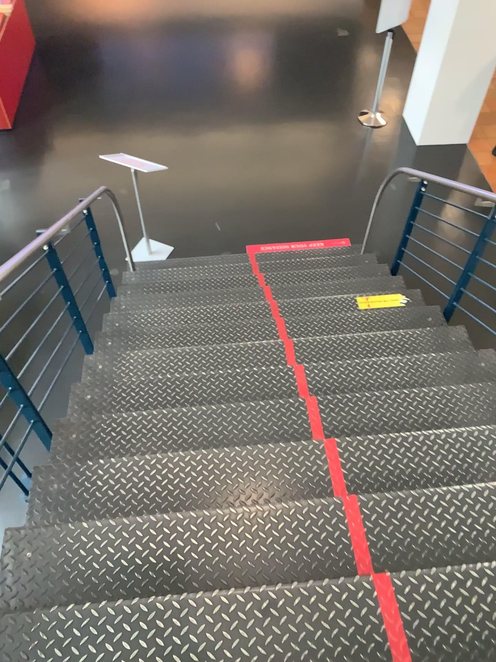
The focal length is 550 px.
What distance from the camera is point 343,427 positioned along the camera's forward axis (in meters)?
2.32

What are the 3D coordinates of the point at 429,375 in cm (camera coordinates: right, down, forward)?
(91, 25, 274)

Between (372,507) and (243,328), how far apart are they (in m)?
1.73

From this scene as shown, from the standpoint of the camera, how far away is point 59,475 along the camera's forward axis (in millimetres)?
2092

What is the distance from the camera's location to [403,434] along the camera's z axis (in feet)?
7.41

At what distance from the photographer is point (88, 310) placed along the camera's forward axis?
154 inches

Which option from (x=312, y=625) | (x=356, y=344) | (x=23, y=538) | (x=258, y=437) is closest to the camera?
(x=312, y=625)

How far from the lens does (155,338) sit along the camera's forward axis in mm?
3318

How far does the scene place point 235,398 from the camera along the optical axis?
2607mm

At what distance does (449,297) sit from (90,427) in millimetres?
2185

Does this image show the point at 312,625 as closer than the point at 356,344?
Yes

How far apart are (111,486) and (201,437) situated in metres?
0.45

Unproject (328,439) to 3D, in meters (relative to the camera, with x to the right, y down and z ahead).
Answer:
(0.33, 0.46, 2.22)

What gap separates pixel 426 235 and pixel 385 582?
2.80m

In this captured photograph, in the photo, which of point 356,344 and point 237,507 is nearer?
point 237,507

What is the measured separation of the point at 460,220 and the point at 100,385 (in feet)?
7.38

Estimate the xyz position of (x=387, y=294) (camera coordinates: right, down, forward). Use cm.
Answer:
(97, -20, 381)

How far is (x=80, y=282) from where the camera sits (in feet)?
14.5

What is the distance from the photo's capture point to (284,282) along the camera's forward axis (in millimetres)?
4211

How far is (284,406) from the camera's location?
2516 millimetres

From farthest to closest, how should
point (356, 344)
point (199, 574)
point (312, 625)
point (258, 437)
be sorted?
point (356, 344) > point (258, 437) > point (199, 574) > point (312, 625)

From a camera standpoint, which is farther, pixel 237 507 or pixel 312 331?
pixel 312 331

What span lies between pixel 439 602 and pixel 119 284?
11.4ft
